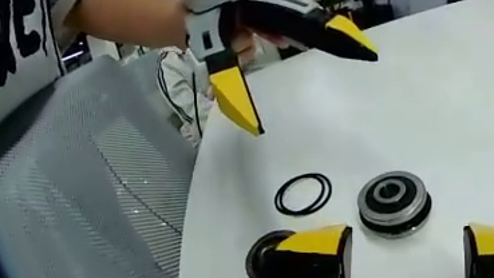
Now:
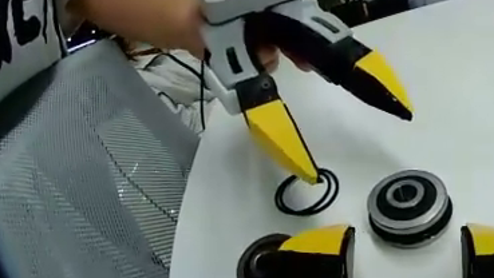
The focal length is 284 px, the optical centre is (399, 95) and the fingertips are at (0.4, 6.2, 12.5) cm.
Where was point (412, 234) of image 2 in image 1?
[397, 225]
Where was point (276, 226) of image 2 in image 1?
[276, 225]
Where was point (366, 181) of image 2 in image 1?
[355, 181]
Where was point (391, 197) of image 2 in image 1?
[378, 194]
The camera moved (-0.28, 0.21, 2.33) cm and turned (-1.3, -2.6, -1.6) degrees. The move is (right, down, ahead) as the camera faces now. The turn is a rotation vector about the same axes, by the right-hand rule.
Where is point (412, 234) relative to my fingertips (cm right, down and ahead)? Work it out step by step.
Same point in image 1: (397, 225)
Lens distortion: large, but it mostly cancels out here
Corrected for the turn = (397, 225) rotated by (1.3, 2.6, 1.6) degrees = (406, 217)
Shift in y = 217 - 234 = -17 px
Pixels from centre = 217 - 95 = 122 px
Depth = (focal length × move down - pixels from centre × move ahead) / shift = (284 × 0.21 - 122 × 2.33) / (-17) = (59.64 - 284.26) / (-17) = -224.62 / (-17) = 13.2 cm
Right of the camera ≈ 0.6 cm
Down from the camera ≈ 7.1 cm
Offset = (right, down, depth) - fingertips = (0.6, 7.1, 13.2) - (0.4, 6.2, 12.5) = (0.2, 0.9, 0.7) cm
Would closing now pinch that exact spot? maybe
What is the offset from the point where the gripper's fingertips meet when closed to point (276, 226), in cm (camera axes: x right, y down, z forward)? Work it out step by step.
Same point in image 1: (276, 225)
Lens distortion: large, but it mostly cancels out here
Corrected for the turn = (276, 225) rotated by (1.3, 2.6, 1.6) degrees = (289, 212)
Shift in y = 212 - 226 = -14 px
Pixels from centre = 212 - 95 = 117 px
Depth = (focal length × move down - pixels from centre × move ahead) / shift = (284 × 0.21 - 117 × 2.33) / (-14) = (59.64 - 272.61) / (-14) = -212.97 / (-14) = 15.2 cm
Right of the camera ≈ -7.7 cm
Down from the camera ≈ 8.2 cm
Offset = (right, down, depth) - fingertips = (-7.7, 8.2, 15.2) - (0.4, 6.2, 12.5) = (-8.1, 2.0, 2.7) cm
Would closing now pinch that exact spot? no
